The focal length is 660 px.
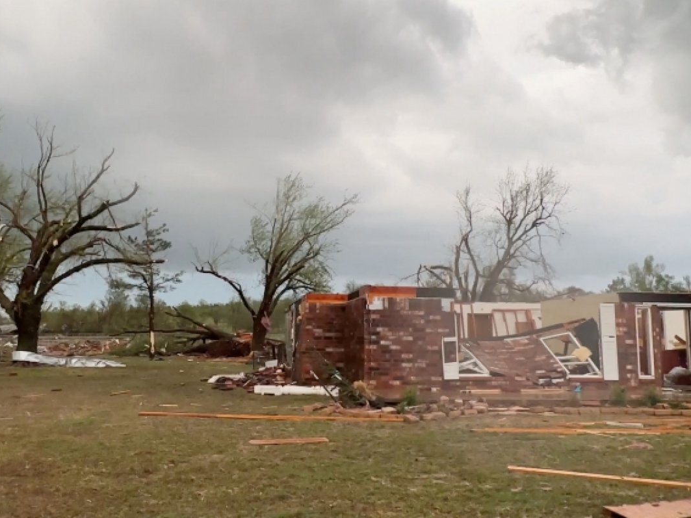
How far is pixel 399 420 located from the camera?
10341mm

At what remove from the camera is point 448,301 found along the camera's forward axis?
1400cm

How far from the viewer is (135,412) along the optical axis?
11207mm

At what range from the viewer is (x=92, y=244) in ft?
82.5

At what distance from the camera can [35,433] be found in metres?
8.90

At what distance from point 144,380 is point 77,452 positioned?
11112 mm

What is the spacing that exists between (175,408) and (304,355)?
496 centimetres

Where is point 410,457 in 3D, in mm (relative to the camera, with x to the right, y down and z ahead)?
(722, 2203, 7297)

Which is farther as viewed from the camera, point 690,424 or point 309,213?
point 309,213

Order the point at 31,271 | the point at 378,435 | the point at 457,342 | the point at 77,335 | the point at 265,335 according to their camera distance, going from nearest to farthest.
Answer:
1. the point at 378,435
2. the point at 457,342
3. the point at 31,271
4. the point at 265,335
5. the point at 77,335

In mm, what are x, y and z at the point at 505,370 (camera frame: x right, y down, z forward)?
(3495, 2444, 14363)

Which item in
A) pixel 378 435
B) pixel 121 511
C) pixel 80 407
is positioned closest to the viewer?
pixel 121 511

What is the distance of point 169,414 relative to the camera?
10.9 m

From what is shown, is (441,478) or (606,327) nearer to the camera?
(441,478)

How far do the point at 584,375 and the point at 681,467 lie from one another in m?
7.97

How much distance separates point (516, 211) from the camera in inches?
1291

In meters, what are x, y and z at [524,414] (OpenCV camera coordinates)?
(3.02, 2.63, 11.07)

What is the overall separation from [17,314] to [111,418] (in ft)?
52.7

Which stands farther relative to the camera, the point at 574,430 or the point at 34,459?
the point at 574,430

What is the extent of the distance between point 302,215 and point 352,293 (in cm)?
1735

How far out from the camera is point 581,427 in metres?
9.56

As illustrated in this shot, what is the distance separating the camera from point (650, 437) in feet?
28.5

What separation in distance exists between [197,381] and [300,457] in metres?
12.0
